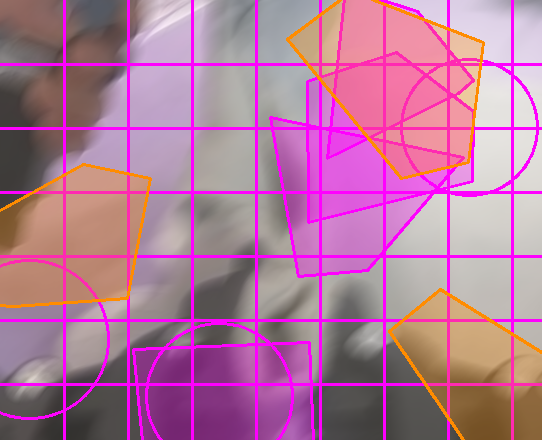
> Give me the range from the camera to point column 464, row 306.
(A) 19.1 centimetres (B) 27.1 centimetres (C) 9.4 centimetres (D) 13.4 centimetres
(A)
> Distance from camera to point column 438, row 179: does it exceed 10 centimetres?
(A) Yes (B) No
(A)
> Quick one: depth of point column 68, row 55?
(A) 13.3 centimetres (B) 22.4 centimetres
(A)
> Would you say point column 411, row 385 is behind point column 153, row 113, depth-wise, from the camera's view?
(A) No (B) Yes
(A)
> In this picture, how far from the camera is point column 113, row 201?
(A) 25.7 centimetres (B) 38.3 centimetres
(A)
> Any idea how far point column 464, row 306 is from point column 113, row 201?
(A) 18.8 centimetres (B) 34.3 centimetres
(A)
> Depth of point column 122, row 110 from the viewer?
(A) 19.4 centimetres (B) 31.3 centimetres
(B)
